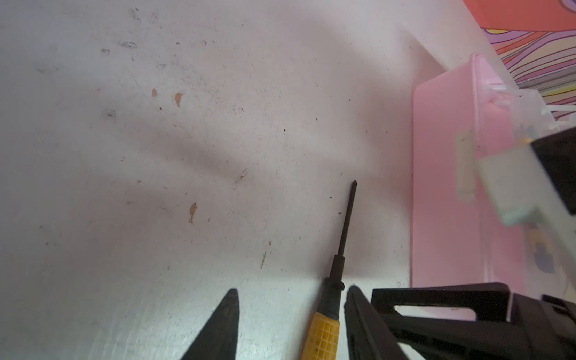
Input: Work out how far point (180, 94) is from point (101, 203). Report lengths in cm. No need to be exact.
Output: 7 centimetres
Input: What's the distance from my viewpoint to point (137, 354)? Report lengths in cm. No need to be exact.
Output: 12 centimetres
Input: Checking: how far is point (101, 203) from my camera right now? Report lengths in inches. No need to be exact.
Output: 5 inches
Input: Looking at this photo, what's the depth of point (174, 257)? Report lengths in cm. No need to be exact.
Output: 13 centimetres
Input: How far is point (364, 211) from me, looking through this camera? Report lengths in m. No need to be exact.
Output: 0.22 metres
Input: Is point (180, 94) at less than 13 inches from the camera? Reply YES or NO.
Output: YES
